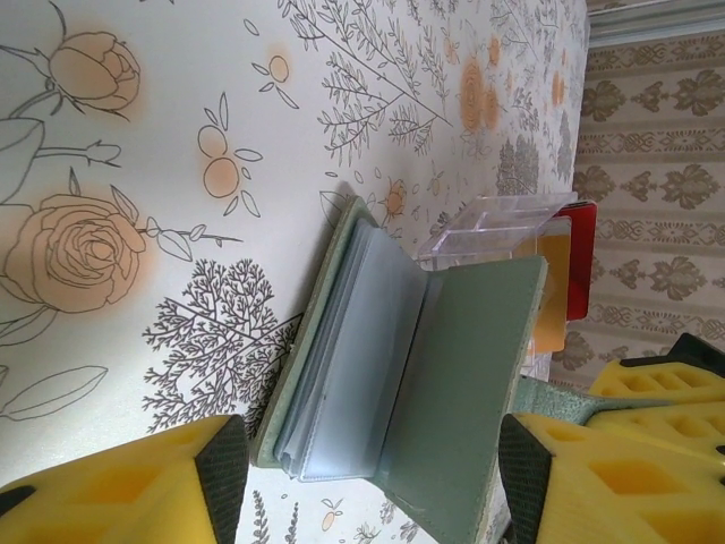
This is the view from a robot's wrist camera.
The red credit card at (578,255) has a depth from the camera of 29cm.
Of the orange-yellow credit card at (552,300) and the sage-green card holder at (453,385), the shallower in depth is the sage-green card holder.
Measured from the camera, the surface at (304,308) is 16cm away.
Looking through the camera, the surface at (261,154) is about 14cm away.
The distance from the surface at (333,295) to the red credit card at (578,255) is 20cm.
Behind the surface at (522,39), at a greater camera distance, sits the surface at (572,70), by 22cm.
The surface at (333,295) sits 16cm from the camera.
The depth at the surface at (672,356) is 18cm.
